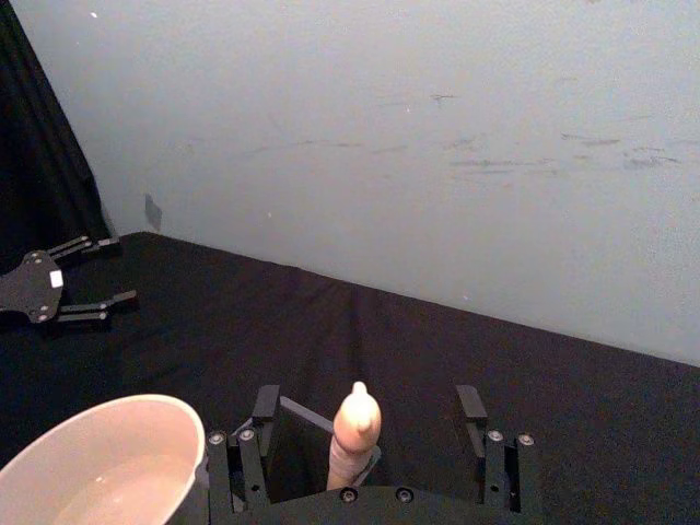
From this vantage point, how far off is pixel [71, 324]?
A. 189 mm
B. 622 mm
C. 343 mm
C
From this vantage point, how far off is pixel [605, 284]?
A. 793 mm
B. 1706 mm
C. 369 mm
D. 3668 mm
C
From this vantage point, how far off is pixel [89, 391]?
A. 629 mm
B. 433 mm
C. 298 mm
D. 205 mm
B
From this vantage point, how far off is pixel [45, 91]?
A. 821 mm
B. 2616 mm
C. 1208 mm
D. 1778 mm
A
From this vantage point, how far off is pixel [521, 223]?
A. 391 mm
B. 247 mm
A
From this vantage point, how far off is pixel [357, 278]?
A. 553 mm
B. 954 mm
A
